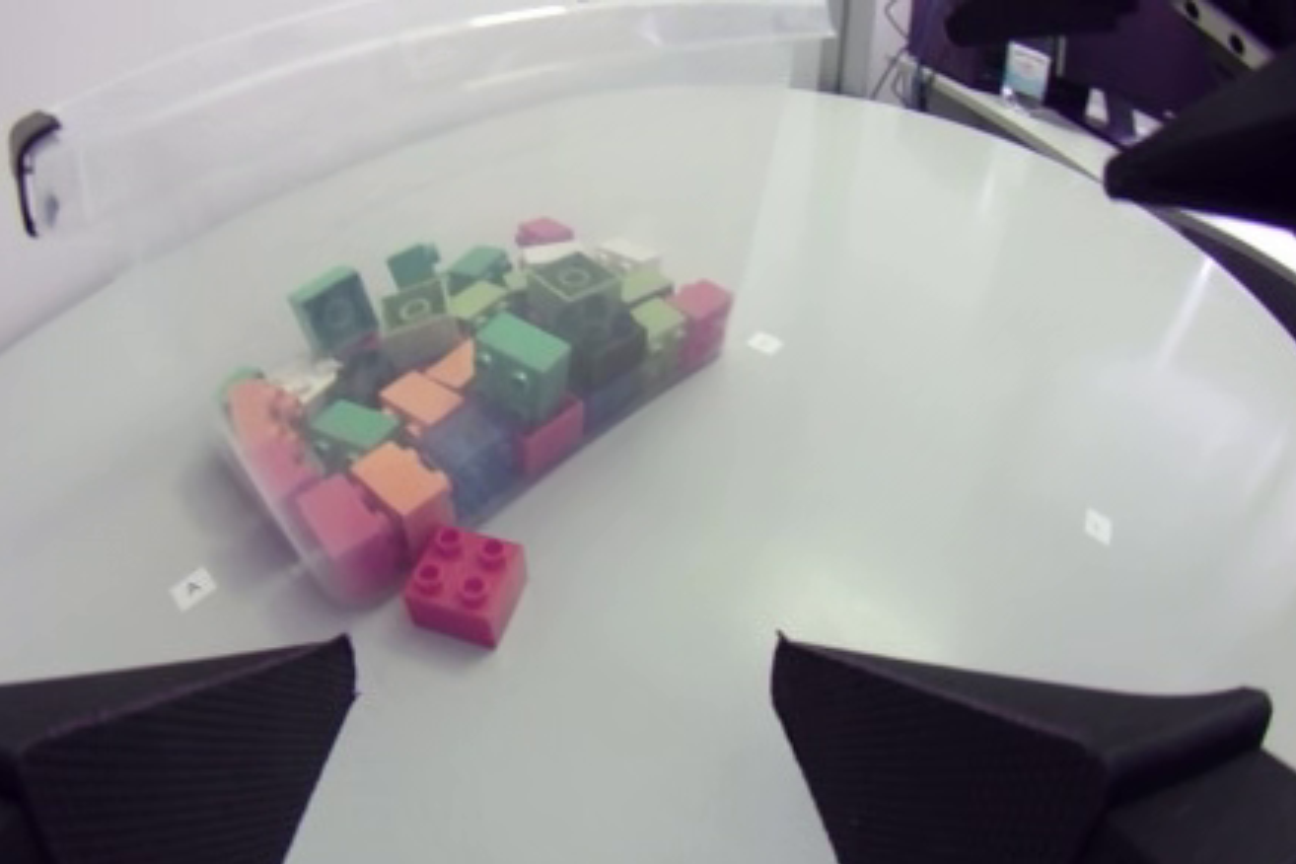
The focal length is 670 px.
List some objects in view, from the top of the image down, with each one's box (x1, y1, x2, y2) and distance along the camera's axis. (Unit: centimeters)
- clear plastic bin: [12, 0, 831, 604], 16.0 cm
- green toy brick: [388, 243, 441, 290], 16.2 cm
- green toy brick: [447, 246, 512, 296], 17.7 cm
- green toy brick: [527, 252, 624, 349], 21.7 cm
- green toy brick: [290, 266, 379, 355], 15.3 cm
- green toy brick: [621, 266, 675, 308], 24.1 cm
- green toy brick: [379, 278, 462, 373], 17.6 cm
- green toy brick: [450, 281, 509, 331], 18.6 cm
- green toy brick: [633, 299, 686, 379], 27.1 cm
- green toy brick: [473, 314, 571, 426], 22.0 cm
- orange toy brick: [423, 340, 476, 391], 19.7 cm
- blue toy brick: [583, 364, 648, 432], 27.5 cm
- orange toy brick: [379, 373, 462, 435], 19.3 cm
- red toy brick: [518, 396, 586, 476], 25.7 cm
- green toy brick: [308, 399, 399, 470], 17.8 cm
- blue toy brick: [417, 402, 518, 521], 22.5 cm
- orange toy brick: [349, 441, 456, 553], 21.9 cm
- red toy brick: [293, 473, 405, 604], 21.0 cm
- red toy brick: [405, 527, 527, 648], 21.2 cm

